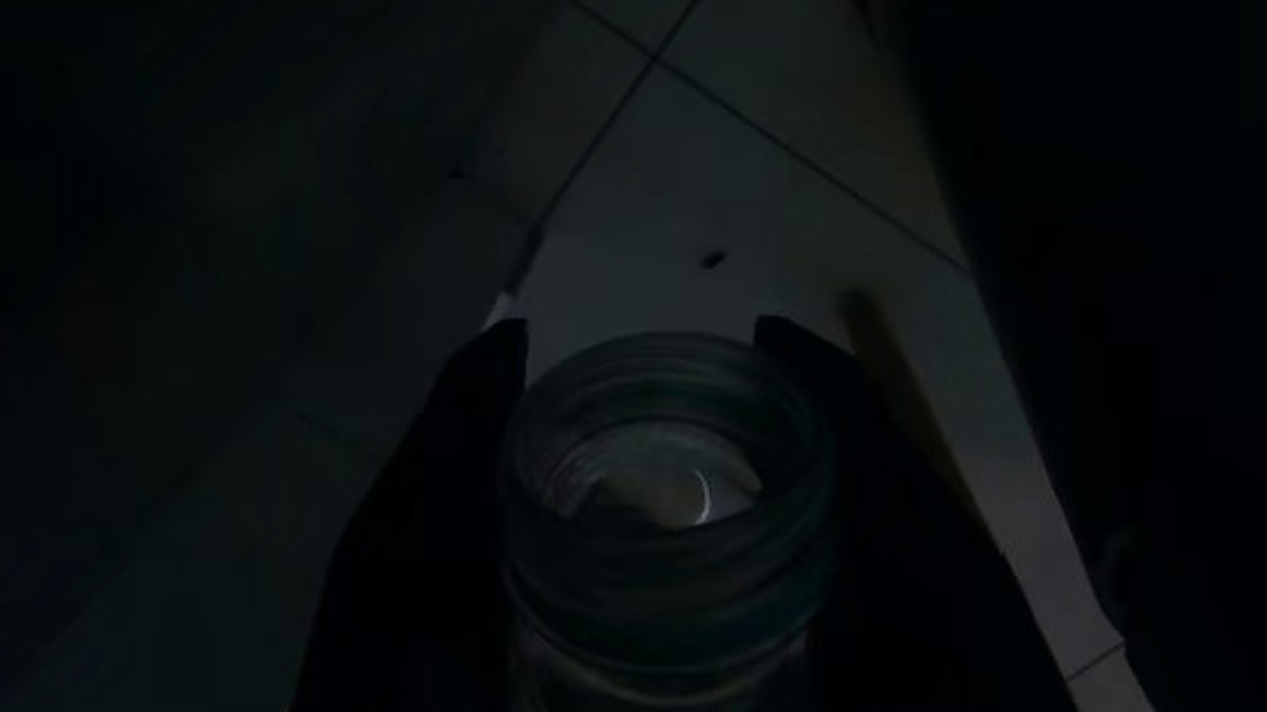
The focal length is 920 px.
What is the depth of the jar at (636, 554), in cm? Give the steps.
Physical span ≈ 2.7 cm
Edges: (507, 554), (829, 554)
Span in the image = 829 - 507 = 322 px
Depth = focal length × physical span / span in the image = 920 × 2.7 / 322 = 7.7 cm
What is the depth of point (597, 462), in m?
0.09
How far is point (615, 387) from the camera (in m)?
0.09
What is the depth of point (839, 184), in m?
0.69
